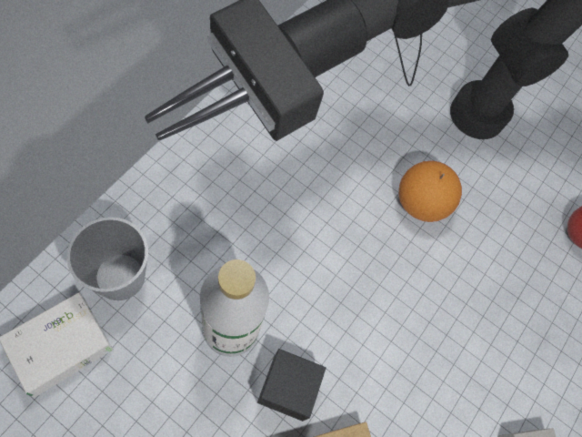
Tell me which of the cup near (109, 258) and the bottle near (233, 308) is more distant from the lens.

The cup.

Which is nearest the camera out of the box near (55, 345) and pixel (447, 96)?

The box near (55, 345).

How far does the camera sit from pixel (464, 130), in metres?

Around 0.76 m.

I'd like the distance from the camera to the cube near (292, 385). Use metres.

Around 0.55 m.

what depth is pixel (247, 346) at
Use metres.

Around 0.58 m.

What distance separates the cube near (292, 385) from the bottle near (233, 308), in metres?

Around 0.14 m.

